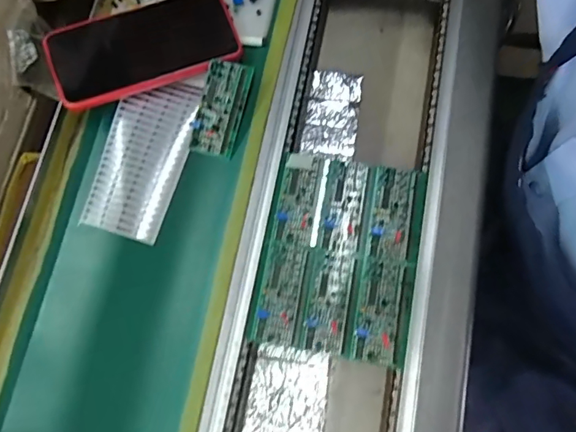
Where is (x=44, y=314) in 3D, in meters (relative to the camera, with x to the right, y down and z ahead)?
(-0.211, 0.085, 0.408)

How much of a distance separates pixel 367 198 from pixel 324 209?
39 mm

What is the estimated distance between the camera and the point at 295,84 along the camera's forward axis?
0.441 meters

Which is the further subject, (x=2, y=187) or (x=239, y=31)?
(x=2, y=187)

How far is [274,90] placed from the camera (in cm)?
43.3

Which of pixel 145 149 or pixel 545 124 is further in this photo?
pixel 145 149

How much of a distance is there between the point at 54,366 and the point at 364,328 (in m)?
0.266

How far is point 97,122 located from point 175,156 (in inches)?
3.35

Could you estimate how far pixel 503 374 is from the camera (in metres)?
0.463

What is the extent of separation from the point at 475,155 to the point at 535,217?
0.097 m

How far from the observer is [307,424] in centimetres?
45.3

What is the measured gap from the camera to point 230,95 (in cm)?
41.1

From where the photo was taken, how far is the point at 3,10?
46.9 cm

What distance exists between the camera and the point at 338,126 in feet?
1.755

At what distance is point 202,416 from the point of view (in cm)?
36.5

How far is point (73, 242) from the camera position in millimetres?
414

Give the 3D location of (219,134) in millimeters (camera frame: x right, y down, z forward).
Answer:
(-61, -73, 417)

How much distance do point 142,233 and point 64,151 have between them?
0.370ft

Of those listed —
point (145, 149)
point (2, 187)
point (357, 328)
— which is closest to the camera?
point (357, 328)

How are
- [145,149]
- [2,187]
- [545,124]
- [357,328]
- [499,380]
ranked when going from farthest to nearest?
1. [2,187]
2. [499,380]
3. [145,149]
4. [357,328]
5. [545,124]

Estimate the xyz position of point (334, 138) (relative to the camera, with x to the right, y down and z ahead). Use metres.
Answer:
(0.054, -0.089, 0.533)

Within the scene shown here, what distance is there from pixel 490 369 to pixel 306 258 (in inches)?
9.18
